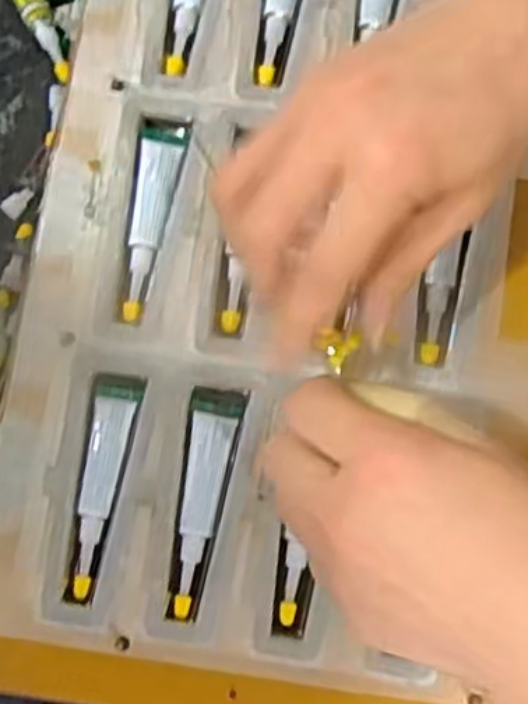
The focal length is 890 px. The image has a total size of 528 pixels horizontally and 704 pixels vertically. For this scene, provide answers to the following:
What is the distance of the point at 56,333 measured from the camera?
14.57 inches

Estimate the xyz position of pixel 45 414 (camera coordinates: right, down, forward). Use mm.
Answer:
(-89, 25, 366)

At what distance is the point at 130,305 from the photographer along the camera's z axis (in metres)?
0.374

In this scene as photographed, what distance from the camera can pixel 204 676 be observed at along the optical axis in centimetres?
34.1

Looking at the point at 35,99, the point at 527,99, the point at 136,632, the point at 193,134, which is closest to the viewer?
the point at 527,99

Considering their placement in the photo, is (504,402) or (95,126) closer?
(504,402)

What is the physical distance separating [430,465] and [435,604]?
39 mm

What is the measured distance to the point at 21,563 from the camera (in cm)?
35.3

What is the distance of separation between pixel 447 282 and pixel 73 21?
8.23 inches

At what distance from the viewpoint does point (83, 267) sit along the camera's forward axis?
374 mm

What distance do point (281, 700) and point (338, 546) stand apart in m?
0.100

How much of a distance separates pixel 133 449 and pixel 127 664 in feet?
0.272

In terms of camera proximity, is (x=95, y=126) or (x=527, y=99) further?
(x=95, y=126)

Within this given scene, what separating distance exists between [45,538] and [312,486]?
131mm

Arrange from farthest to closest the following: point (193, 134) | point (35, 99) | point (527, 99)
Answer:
1. point (35, 99)
2. point (193, 134)
3. point (527, 99)

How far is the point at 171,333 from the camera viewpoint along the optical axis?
14.56 inches

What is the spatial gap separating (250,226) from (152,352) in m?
0.105

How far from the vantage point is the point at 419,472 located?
10.14 inches

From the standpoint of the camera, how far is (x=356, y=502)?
0.865 ft

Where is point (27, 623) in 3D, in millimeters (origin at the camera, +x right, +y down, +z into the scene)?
(-92, 105, 348)

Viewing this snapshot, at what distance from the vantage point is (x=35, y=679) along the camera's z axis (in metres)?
0.345

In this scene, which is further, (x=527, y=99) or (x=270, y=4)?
(x=270, y=4)

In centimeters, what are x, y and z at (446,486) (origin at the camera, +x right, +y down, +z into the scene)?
(5.3, 3.9, 25.6)
